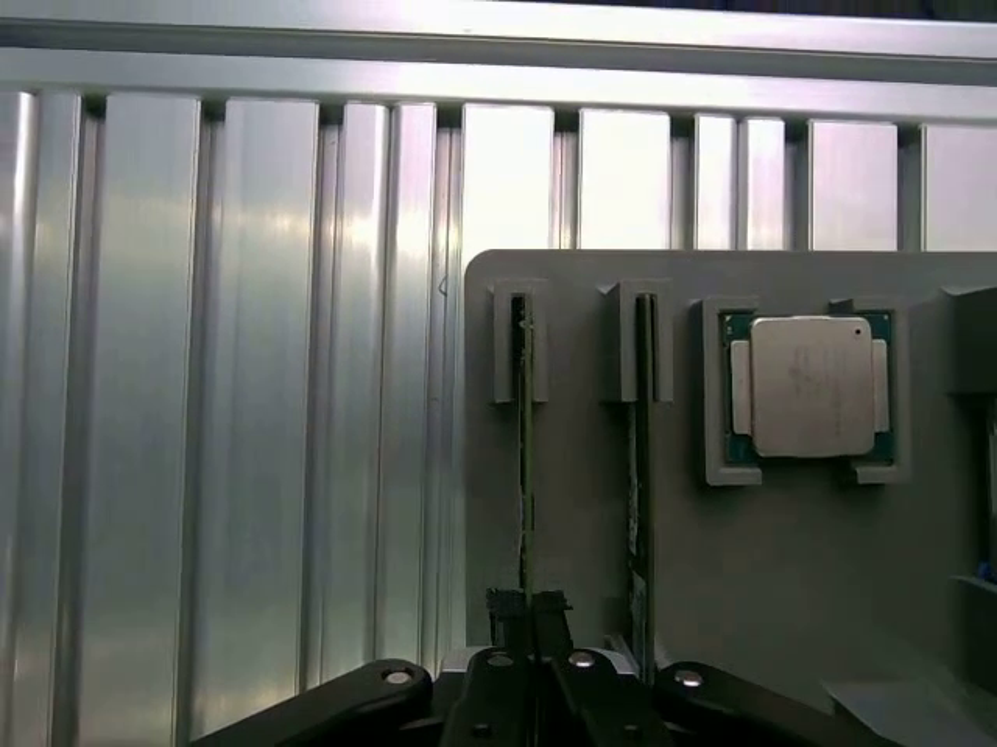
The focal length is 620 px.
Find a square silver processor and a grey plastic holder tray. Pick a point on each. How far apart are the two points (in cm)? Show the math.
Square silver processor: at (804, 382), depth ≈ 18.5 cm
Grey plastic holder tray: at (801, 575), depth ≈ 19.7 cm
Offset across the image ≈ 6.3 cm
Depth offset = 19.7 − 18.5 = 1.2 cm
Total distance = √(offset across the image² + depth offset²) = √(6.3² + 1.2²) = 6.4 cm
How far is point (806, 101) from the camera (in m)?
0.211
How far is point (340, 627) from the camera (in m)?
0.201
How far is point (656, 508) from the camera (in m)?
0.196
